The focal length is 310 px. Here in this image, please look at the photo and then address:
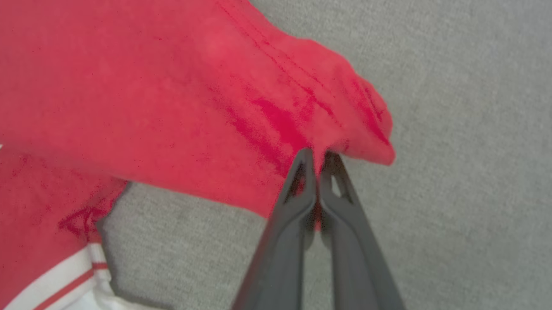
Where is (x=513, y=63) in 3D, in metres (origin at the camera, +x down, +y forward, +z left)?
(-0.063, 0.190, -0.162)

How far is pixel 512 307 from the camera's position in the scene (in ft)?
0.575

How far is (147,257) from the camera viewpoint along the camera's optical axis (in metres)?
0.178

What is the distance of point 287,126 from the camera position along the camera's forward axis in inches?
6.66

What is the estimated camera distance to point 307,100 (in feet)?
0.548

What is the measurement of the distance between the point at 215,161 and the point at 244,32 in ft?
0.256

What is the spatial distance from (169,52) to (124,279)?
129mm

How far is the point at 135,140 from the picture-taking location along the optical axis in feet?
0.610

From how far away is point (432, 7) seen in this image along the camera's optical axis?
19.5 centimetres

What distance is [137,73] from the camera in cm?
18.8

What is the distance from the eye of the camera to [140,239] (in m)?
0.179

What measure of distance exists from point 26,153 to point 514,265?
0.297 meters

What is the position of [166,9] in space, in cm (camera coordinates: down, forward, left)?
(-8.8, 19.2, 6.6)

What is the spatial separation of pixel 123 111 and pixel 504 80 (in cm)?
24.1

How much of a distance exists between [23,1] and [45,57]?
3.9 centimetres

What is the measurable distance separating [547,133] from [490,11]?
0.094m

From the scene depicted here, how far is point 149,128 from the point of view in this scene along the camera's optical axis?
18.6 cm

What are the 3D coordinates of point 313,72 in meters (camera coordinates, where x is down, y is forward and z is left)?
(-0.047, 0.173, -0.021)
